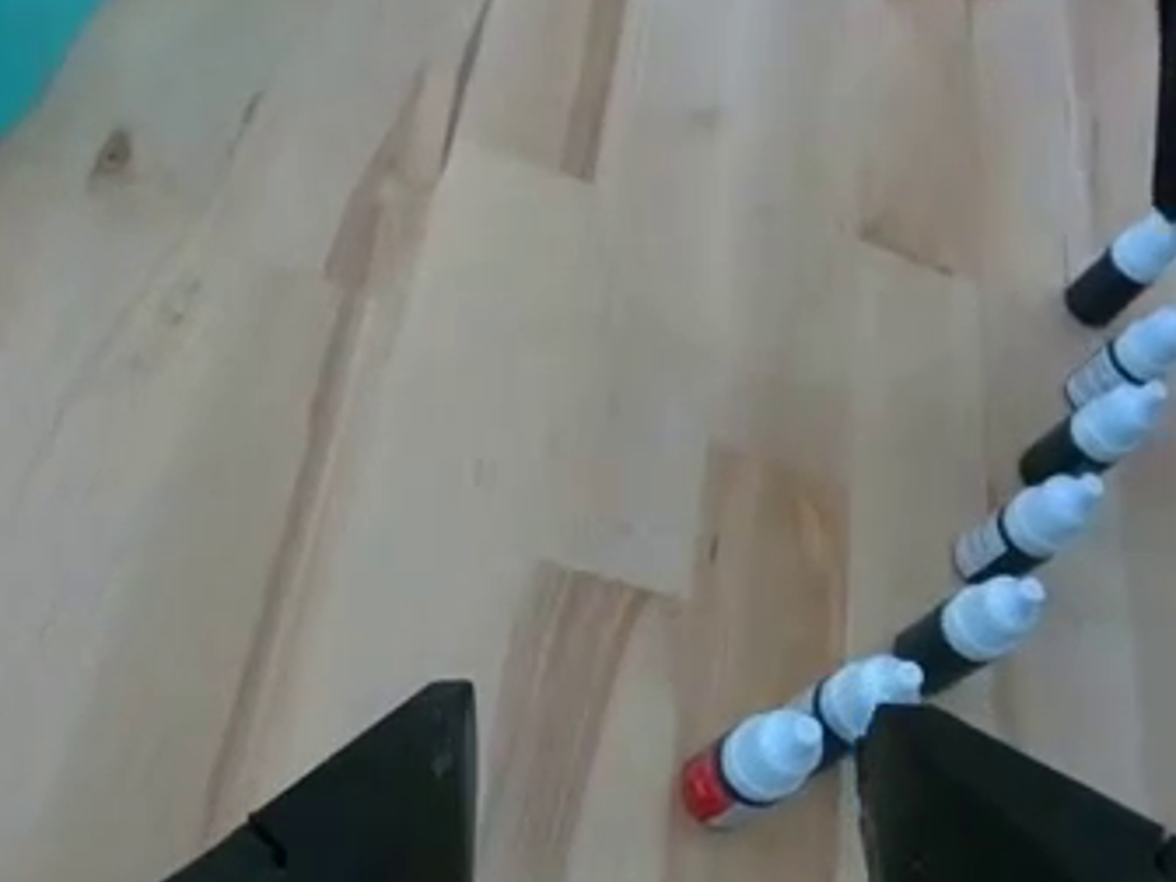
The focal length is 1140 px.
The distance from the camera to the small white-capped bottle at column 750, row 771 is 24 centimeters.
